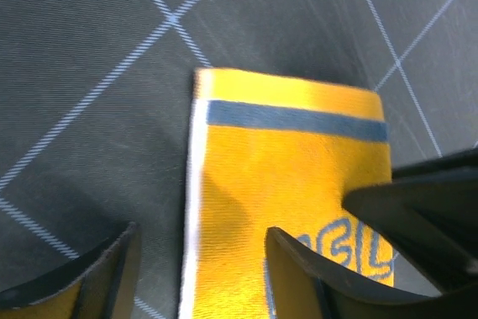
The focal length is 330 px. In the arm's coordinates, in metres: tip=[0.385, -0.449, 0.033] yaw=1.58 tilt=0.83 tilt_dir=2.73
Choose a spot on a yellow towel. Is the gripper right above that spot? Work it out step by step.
Yellow towel: pixel (281, 146)
Going straight down, the gripper lands at: (192, 226)
Gap right in the image: about 0.048 m
Gap up in the image: about 0.040 m
Image right, in the arm's axes = (cos(yaw), sin(yaw)) = (cos(1.58), sin(1.58)) = (-0.009, 1.000)
Image up, in the arm's axes = (-sin(yaw), cos(yaw)) = (-1.000, -0.009)
Move = gap right * image right + gap up * image up = 0.048 * (-0.009, 1.000) + 0.040 * (-1.000, -0.009) = (-0.040, 0.048) m
Goal = tip + move = (0.385, -0.449) + (-0.040, 0.048) = (0.345, -0.401) m
Distance to move = sqrt((-0.040)^2 + 0.048^2) = 0.062 m
Lined up (within 0.02 m)? 0.062 >= 0.02, so no
